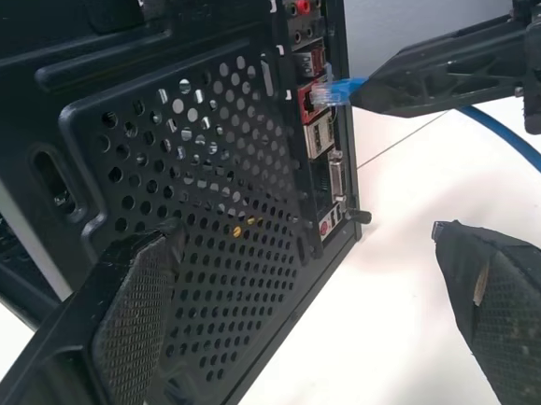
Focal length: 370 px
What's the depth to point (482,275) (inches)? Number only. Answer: 3.0
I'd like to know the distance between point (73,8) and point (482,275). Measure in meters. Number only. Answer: 0.122
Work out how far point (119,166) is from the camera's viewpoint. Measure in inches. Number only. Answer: 4.6
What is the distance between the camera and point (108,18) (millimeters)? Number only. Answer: 107
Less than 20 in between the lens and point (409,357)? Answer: yes
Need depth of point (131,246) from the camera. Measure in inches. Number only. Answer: 3.1
